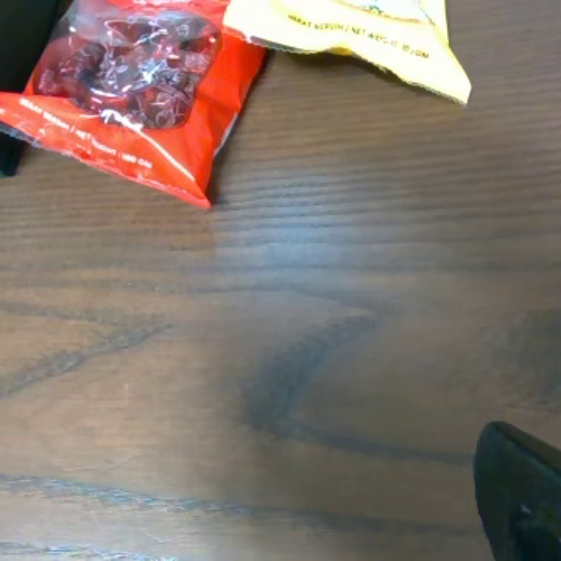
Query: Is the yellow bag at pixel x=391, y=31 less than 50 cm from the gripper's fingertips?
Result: yes
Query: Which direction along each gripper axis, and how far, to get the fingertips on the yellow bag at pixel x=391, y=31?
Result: 7.0 cm to the right; 7.8 cm up; 16.3 cm forward
